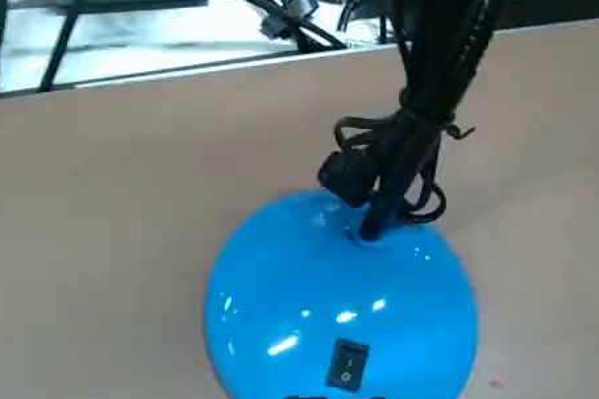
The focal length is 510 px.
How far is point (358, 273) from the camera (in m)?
0.266
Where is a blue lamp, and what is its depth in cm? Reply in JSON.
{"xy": [342, 300], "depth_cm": 26.1}
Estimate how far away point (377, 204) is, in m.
0.232
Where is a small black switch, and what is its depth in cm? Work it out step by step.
Location: (349, 353)
Edges: (342, 387), (353, 343)
Apparent size = √((353 - 342)² + (387 - 343)²) = 45 px
Real size ≈ 2.0 cm
Depth = focal length · real size / apparent size = 510 · 2.0 / 45 = 22.7 cm
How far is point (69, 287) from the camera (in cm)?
23.7
